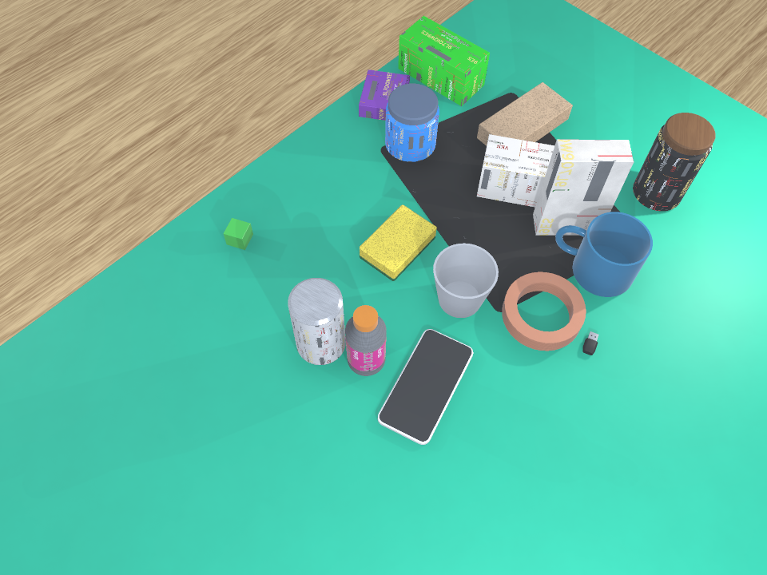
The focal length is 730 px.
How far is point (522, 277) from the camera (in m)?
1.015
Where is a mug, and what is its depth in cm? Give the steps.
Pixel: (613, 245)
Opposite edges: (573, 270), (648, 230)
Apparent size = √((648 − 573)² + (270 − 230)²) = 85 px
Physical size ≈ 11.3 cm
Distance from the camera = focal length × physical size / apparent size = 730 × 11.3 / 85 = 97.0 cm
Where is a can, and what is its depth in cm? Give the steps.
Pixel: (317, 320)
Opposite edges: (292, 323), (343, 319)
Apparent size = √((343 − 292)² + (323 − 319)²) = 51 px
Physical size ≈ 6.2 cm
Distance from the camera = focal length × physical size / apparent size = 730 × 6.2 / 51 = 88.7 cm
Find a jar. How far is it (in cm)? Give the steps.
Pixel: (673, 161)
Opposite edges: (645, 206), (699, 116)
Apparent size = √((699 − 645)² + (206 − 116)²) = 105 px
Physical size ≈ 14.9 cm
Distance from the camera = focal length × physical size / apparent size = 730 × 14.9 / 105 = 103.6 cm
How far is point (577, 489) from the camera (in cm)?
89.4
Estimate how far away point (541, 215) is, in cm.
104.3
